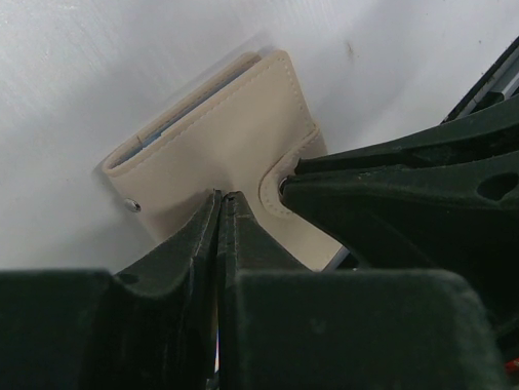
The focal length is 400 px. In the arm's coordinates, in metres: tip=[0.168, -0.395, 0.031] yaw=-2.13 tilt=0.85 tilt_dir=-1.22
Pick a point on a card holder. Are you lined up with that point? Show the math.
Card holder: at (237, 134)
Where the gripper would land if lowered vertically: (203, 188)
Offset right in the picture ~ 0.008 m
Offset up in the picture ~ 0.024 m
Picture right, in the arm's axes = (cos(yaw), sin(yaw)) = (cos(-2.13), sin(-2.13)) = (-0.531, -0.848)
Picture up, in the arm's axes = (-sin(yaw), cos(yaw)) = (0.848, -0.531)
Move = offset right * picture right + offset up * picture up = 0.008 * (-0.531, -0.848) + 0.024 * (0.848, -0.531) = (0.016, -0.020) m
Goal = tip + move = (0.168, -0.395) + (0.016, -0.020) = (0.184, -0.415) m
Length of the move = sqrt(0.016**2 + (-0.020)**2) = 0.026 m
Lined up (within 0.02 m)? 0.026 >= 0.02, so no
